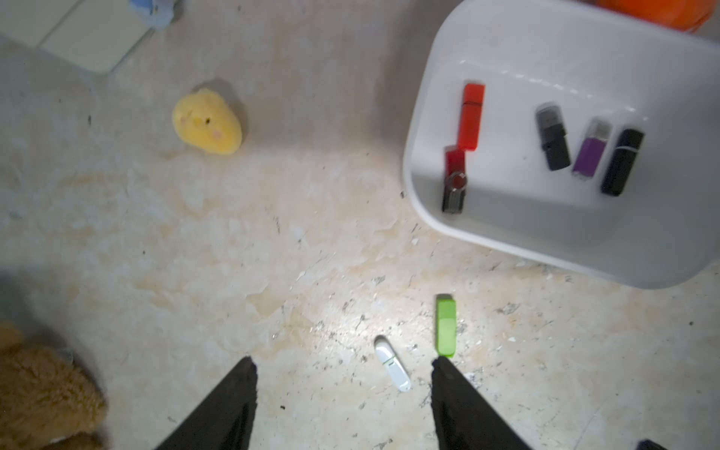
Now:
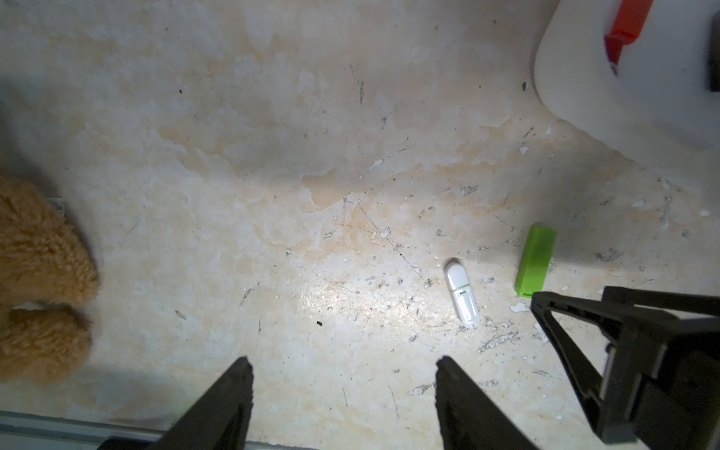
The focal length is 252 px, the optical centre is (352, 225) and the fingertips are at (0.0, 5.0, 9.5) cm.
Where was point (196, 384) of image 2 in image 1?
out of view
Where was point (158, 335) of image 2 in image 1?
[158, 439]
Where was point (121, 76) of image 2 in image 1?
[99, 250]
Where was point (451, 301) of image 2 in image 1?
[386, 371]
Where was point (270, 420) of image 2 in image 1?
out of view
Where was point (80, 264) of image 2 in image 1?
[88, 399]
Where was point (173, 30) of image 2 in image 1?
[131, 211]
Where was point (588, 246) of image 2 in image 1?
[489, 305]
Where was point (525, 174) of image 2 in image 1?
[421, 259]
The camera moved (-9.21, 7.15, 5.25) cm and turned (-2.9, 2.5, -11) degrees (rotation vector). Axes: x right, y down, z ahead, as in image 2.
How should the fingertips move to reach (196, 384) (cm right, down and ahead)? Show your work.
In image 1: out of view, so can't triangulate
Depth ≈ 24.2 cm
Right of the camera ≈ -14.9 cm
Down from the camera ≈ 14.3 cm
From the fingertips = (right, down, depth) - fingertips = (-14.9, 14.3, 24.2) - (0.0, 5.0, 9.5) = (-14.9, 9.3, 14.7) cm
Between the fingers? no
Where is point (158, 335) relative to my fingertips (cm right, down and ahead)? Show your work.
In image 1: (158, 439)
Lens distortion: small, but non-square pixels can throw off triangulation
Depth ≈ 23.5 cm
Right of the camera ≈ -18.0 cm
Down from the camera ≈ 9.6 cm
From the fingertips = (right, down, depth) - fingertips = (-18.0, 9.6, 23.5) - (0.0, 5.0, 9.5) = (-18.0, 4.6, 14.0) cm
Between the fingers? no
